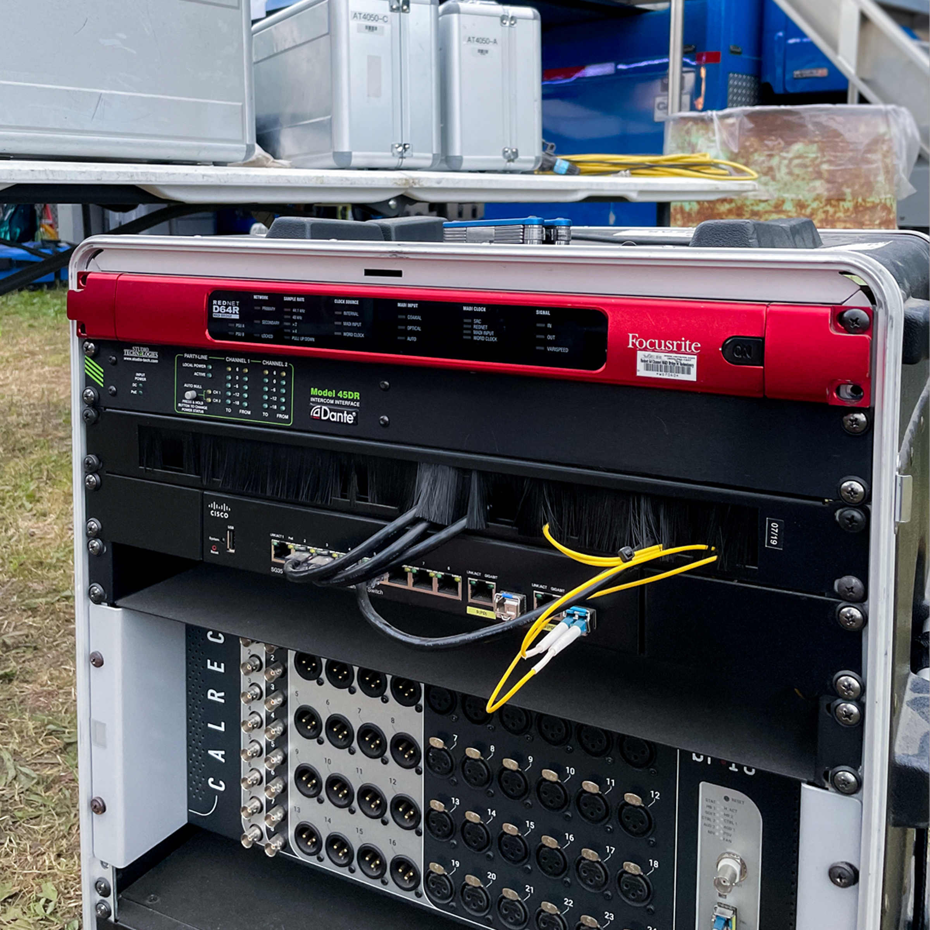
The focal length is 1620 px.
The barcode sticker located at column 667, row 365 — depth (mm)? 890
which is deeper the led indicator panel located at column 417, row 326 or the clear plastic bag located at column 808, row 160 clear plastic bag
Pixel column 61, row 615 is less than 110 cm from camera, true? no
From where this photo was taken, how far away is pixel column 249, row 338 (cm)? 103.1
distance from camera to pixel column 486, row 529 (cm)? 99.1
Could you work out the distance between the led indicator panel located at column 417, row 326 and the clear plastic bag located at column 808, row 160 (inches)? 93.6
